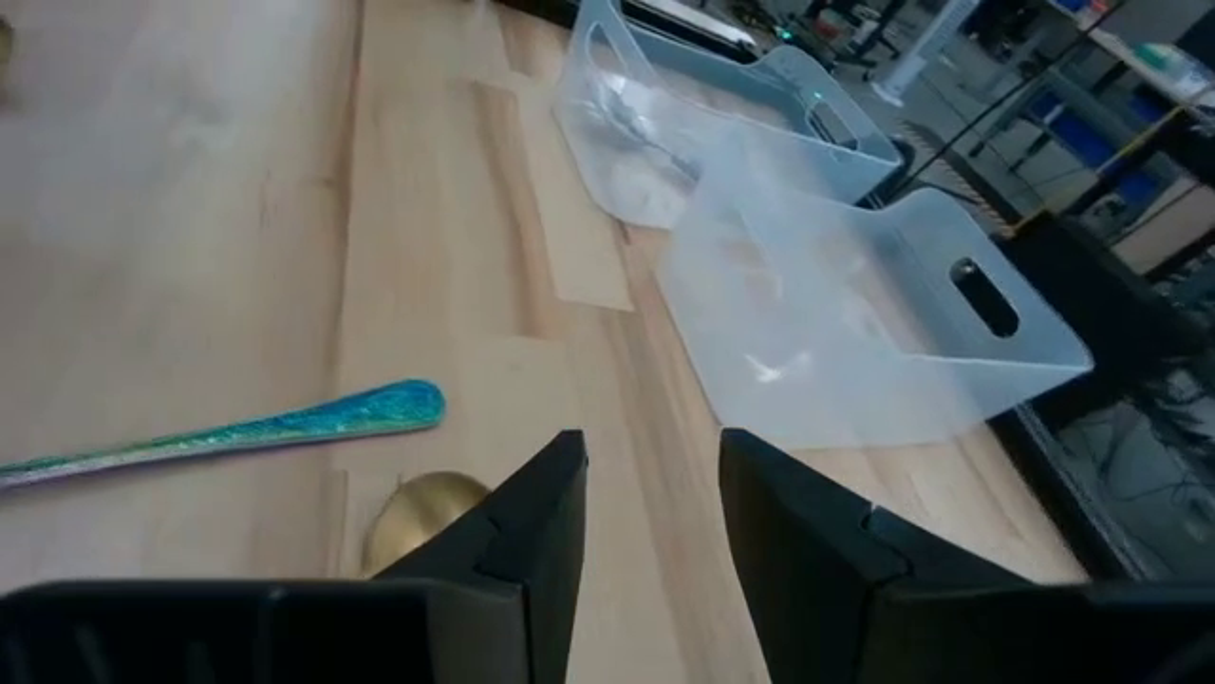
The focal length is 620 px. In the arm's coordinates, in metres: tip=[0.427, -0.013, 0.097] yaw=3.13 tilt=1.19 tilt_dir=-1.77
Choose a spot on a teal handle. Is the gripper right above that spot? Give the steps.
Teal handle: at (226, 436)
Spot straight below the gripper: (480, 652)
Offset right in the image: about -0.088 m
Offset up in the image: about 0.045 m
Image right, in the arm's axes = (cos(yaw), sin(yaw)) = (cos(3.13), sin(3.13)) = (-1.000, 0.012)
Image up, in the arm's axes = (-sin(yaw), cos(yaw)) = (-0.012, -1.000)
Move = offset right * image right + offset up * image up = -0.088 * (-1.000, 0.012) + 0.045 * (-0.012, -1.000) = (0.087, -0.046) m
New position = tip + move = (0.427, -0.013) + (0.087, -0.046) = (0.514, -0.059) m
Distance to move = sqrt(0.087^2 + (-0.046)^2) = 0.098 m
Lined up (within 0.02 m)? 0.098 >= 0.02, so no
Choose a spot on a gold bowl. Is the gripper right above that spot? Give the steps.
Gold bowl: at (422, 517)
Spot straight below the gripper: (480, 652)
Offset right in the image: about -0.027 m
Offset up in the image: about 0.028 m
Image right, in the arm's axes = (cos(yaw), sin(yaw)) = (cos(3.13), sin(3.13)) = (-1.000, 0.012)
Image up, in the arm's axes = (-sin(yaw), cos(yaw)) = (-0.012, -1.000)
Move = offset right * image right + offset up * image up = -0.027 * (-1.000, 0.012) + 0.028 * (-0.012, -1.000) = (0.027, -0.028) m
New position = tip + move = (0.427, -0.013) + (0.027, -0.028) = (0.454, -0.041) m
Distance to move = sqrt(0.027^2 + (-0.028)^2) = 0.039 m
Lined up (within 0.02 m)? 0.039 >= 0.02, so no
